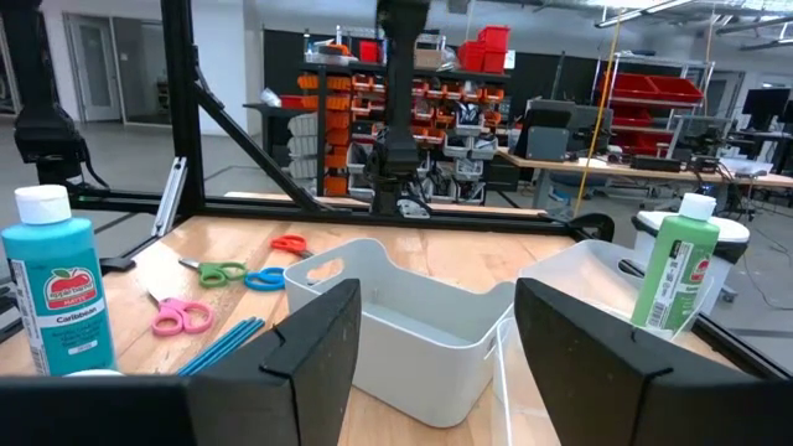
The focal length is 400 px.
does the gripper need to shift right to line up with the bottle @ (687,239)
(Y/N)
Y
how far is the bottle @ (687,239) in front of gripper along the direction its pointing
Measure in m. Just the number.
0.266
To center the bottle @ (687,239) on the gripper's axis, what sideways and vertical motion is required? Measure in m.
right 0.271; down 0.095
